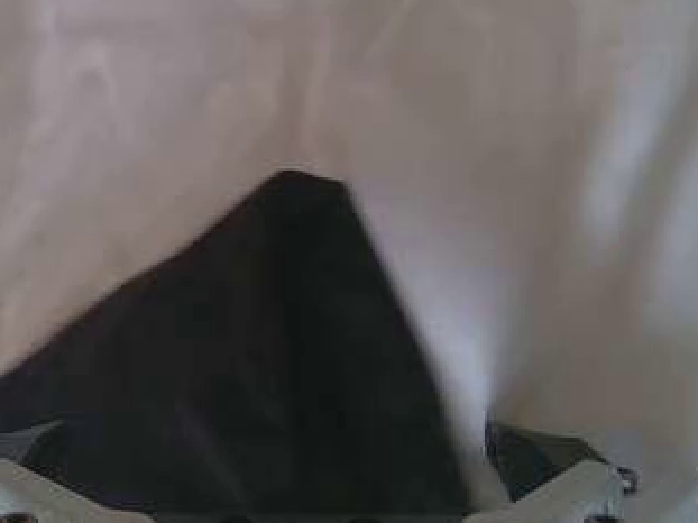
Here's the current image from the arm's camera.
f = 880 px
Of the pair the point at <411, 43> and the point at <562, 393>, the one farther out is the point at <411, 43>.
The depth of the point at <483, 416> is 21.1 cm.
The camera sees the point at <218, 86> at a depth of 36.1 cm.
The actual distance between the point at <562, 393> and the point at <205, 16> is close to 26.2 cm.
For the point at <425, 389> versus the point at <10, 279>, closer to the camera is the point at <425, 389>.
